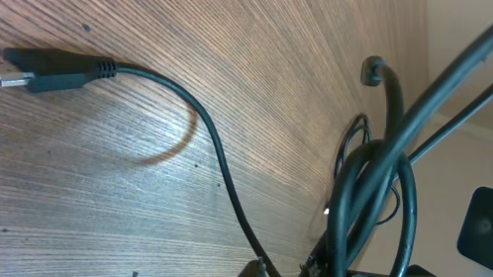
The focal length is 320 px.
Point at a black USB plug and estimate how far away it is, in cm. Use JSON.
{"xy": [49, 69], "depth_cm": 14.2}
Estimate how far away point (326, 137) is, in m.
0.42
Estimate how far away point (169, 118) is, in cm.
21.2
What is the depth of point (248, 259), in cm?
37.1
